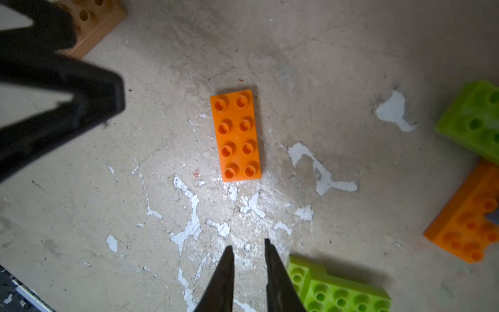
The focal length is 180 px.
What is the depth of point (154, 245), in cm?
17.2
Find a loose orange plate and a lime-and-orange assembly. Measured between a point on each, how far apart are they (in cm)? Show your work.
Loose orange plate: pixel (235, 135), depth ≈ 13.4 cm
Lime-and-orange assembly: pixel (340, 292), depth ≈ 13.7 cm
Difference across the image ≈ 14.1 cm
Depth difference = 13.7 − 13.4 = 0.3 cm
Total distance = √(difference across the image² + depth difference²) = √(14.1² + 0.3²) = 14.1 cm
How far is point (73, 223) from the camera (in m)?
0.179
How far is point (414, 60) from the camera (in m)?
0.121
